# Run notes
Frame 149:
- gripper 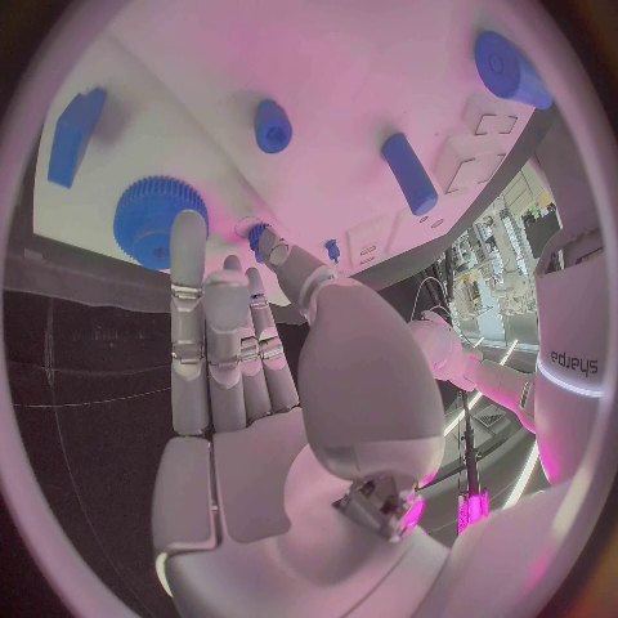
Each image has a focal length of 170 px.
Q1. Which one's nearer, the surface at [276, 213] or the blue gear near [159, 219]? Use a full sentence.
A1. In the comparison between the surface at [276, 213] and the blue gear near [159, 219], the closer to the camera is the blue gear near [159, 219].

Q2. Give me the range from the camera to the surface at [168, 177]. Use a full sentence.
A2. The range from the camera to the surface at [168, 177] is 2.6 inches.

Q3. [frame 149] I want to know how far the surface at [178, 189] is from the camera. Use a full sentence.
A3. The distance from the camera to the surface at [178, 189] is 2.7 inches.

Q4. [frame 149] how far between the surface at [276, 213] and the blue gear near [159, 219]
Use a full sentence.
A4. The direct distance between the surface at [276, 213] and the blue gear near [159, 219] works out to 2.9 inches.

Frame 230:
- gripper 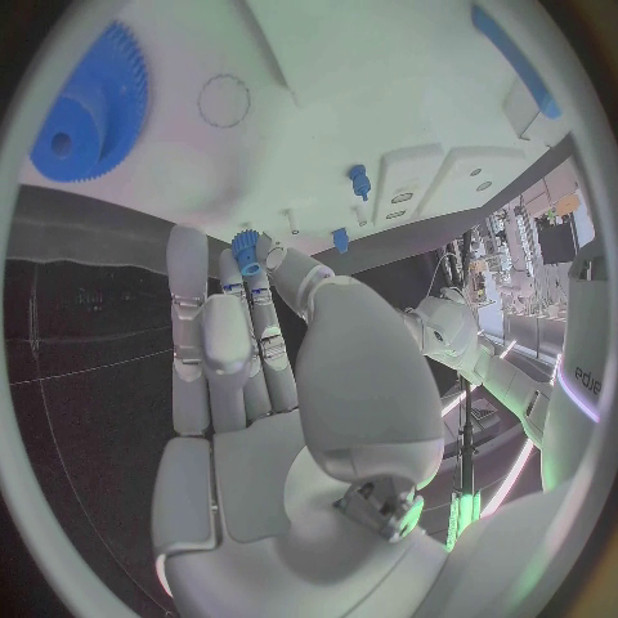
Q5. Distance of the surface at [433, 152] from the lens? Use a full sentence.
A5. The camera is separated from the surface at [433, 152] by 3.7 inches.

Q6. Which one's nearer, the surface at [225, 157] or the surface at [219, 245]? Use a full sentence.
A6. Of the surface at [225, 157] and the surface at [219, 245], nearest the camera position is the surface at [225, 157].

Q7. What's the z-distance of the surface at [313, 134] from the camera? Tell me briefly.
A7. The depth of the surface at [313, 134] is 3.3 inches.

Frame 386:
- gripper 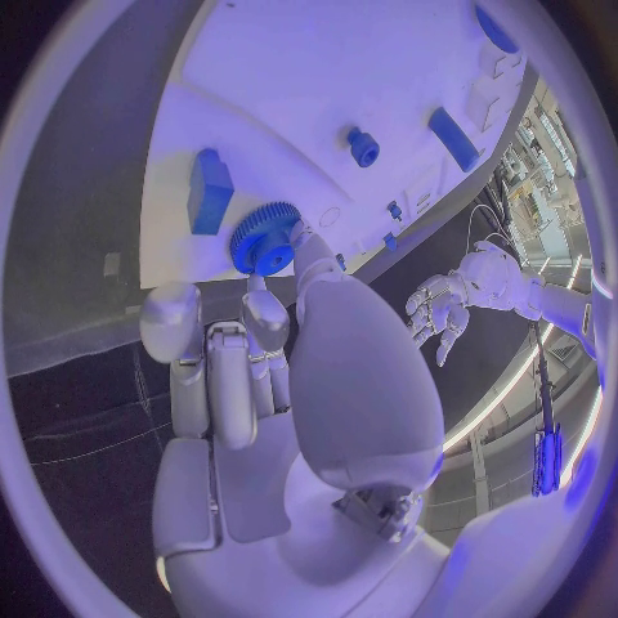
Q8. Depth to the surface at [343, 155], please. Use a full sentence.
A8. In camera coordinates, the surface at [343, 155] has a depth of 3.2 inches.

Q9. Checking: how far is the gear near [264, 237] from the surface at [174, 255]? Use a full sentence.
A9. The vector from the gear near [264, 237] to the surface at [174, 255] has a length of 2.5 inches.

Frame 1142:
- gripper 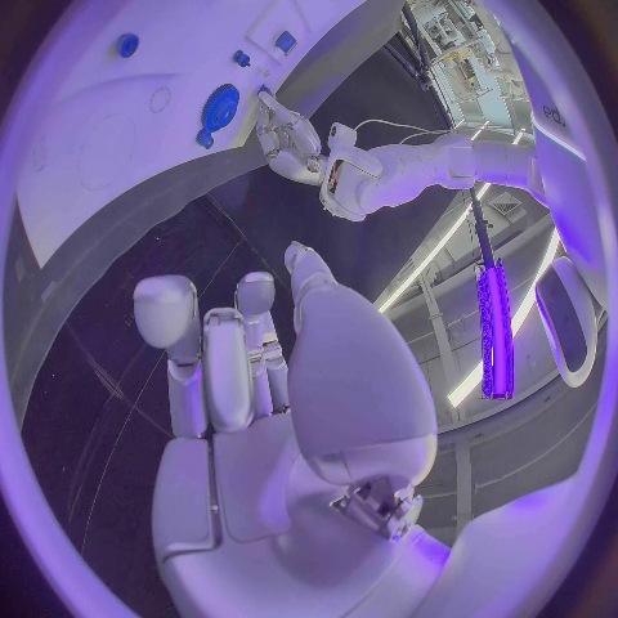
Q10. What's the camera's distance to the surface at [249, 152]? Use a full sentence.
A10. The surface at [249, 152] has a depth from the camera of 14.8 inches.

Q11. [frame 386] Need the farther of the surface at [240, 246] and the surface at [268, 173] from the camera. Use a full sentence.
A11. Depth comparison of the surface at [240, 246] and the surface at [268, 173]: the farther is the surface at [240, 246].

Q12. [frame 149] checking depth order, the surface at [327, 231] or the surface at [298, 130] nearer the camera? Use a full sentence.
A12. Between the surface at [327, 231] and the surface at [298, 130], the one more in the foreground is the surface at [298, 130].

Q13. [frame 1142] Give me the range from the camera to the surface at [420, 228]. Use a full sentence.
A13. The surface at [420, 228] appears at a camera distance of 45.9 inches.

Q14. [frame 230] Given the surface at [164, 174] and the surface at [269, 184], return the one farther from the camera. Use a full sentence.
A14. Seen from the camera, of the surface at [164, 174] and the surface at [269, 184] the further one is the surface at [269, 184].

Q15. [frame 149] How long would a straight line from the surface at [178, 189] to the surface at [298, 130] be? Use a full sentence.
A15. The straight-line distance between the surface at [178, 189] and the surface at [298, 130] is 2.6 inches.

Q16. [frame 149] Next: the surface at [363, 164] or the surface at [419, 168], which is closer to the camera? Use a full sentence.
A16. Of the surface at [363, 164] and the surface at [419, 168], the shallower in depth is the surface at [419, 168].

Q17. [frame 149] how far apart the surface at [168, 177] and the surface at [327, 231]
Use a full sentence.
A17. Between the surface at [168, 177] and the surface at [327, 231], the distance is 5.5 inches.

